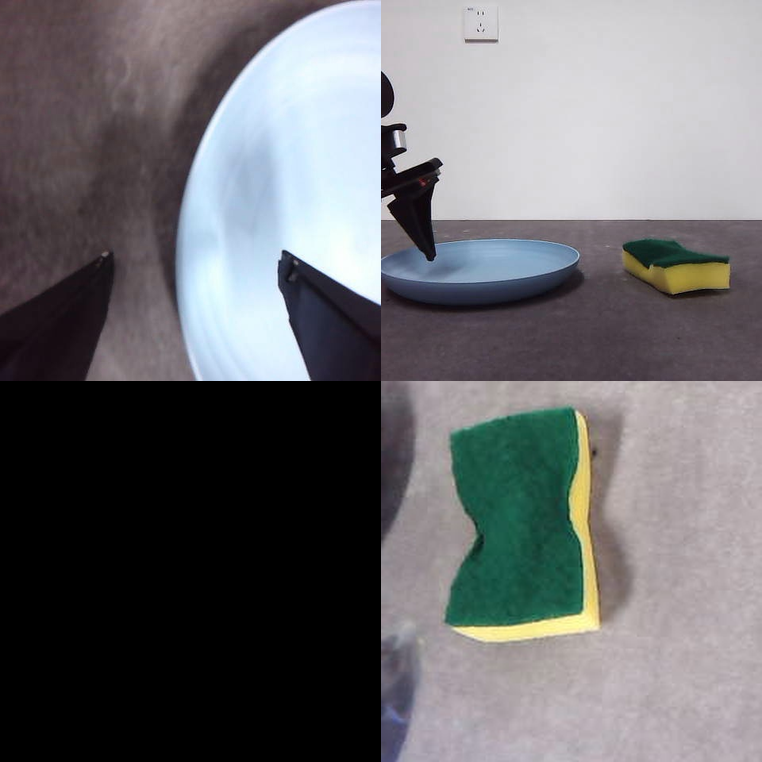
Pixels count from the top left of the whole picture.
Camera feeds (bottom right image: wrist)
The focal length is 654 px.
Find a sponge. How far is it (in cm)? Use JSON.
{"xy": [522, 525], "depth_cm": 28.8}
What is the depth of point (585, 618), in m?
0.274
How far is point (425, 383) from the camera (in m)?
0.382
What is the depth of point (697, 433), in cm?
31.3
